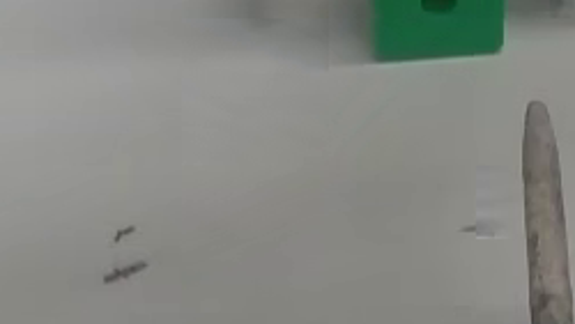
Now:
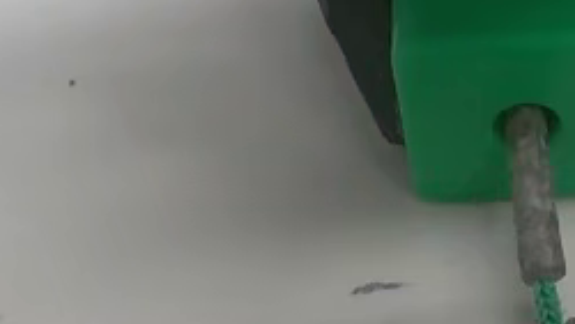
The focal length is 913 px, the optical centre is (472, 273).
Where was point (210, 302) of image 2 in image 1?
[365, 223]
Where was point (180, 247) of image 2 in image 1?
[347, 191]
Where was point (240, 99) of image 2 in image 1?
[391, 113]
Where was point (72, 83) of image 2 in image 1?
[277, 94]
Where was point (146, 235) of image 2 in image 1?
[324, 182]
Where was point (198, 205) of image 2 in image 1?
[360, 169]
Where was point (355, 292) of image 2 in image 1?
[463, 227]
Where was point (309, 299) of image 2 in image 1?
[432, 228]
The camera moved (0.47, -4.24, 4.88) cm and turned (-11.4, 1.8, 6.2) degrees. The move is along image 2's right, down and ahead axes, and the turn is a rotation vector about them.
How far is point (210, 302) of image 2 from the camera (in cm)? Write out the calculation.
In image 1: (365, 223)
Lens distortion: small
Corrected for the turn = (365, 223) rotated by (11.4, -1.8, -6.2) degrees = (317, 50)
Shift in y = 50 - 302 = -252 px
Pixels from centre = 50 - 273 = -223 px
Depth = (focal length * move down - pixels from centre * move ahead) / shift = (913 * (-4.24) - (-223) * 4.88) / (-252) = (-3871.12 - (-1088.24)) / (-252) = -2782.88 / (-252) = 11.0 cm
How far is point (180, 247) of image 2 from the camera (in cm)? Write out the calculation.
In image 1: (347, 191)
Lens distortion: small
Corrected for the turn = (347, 191) rotated by (11.4, -1.8, -6.2) degrees = (294, 18)
Shift in y = 18 - 247 = -229 px
Pixels from centre = 18 - 273 = -255 px
Depth = (focal length * move down - pixels from centre * move ahead) / shift = (913 * (-4.24) - (-255) * 4.88) / (-229) = (-3871.12 - (-1244.4)) / (-229) = -2626.72 / (-229) = 11.5 cm
